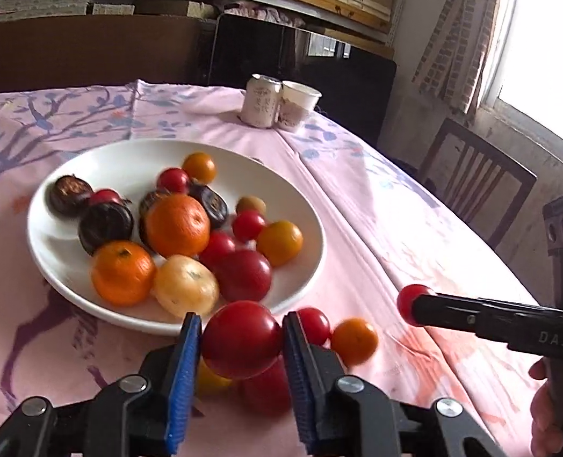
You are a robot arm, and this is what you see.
what is distance of the surface at <460, 326> to the camera
(Unit: inches) Round it. Say it as you would aloud.
seven inches
Depth estimate for the surface at <65, 293>, please. (Unit: inches) Round it. Say it as you would aloud.
six inches
Please report the distance between the lens and the surface at <416, 288>. (Unit: inches) Round it. Say it as you would aloud.
eight inches
camera to the surface at <198, 121> distance pls
(Unit: inches) Round it. Say it as you would aloud.
twenty-one inches
Is it the surface at <162, 65> or the surface at <112, 338> that's closer to the camera?
the surface at <112, 338>
Distance from the surface at <65, 293> to the surface at <112, 338>? (Unit: inches) Round it. Say it as you would aloud.
two inches
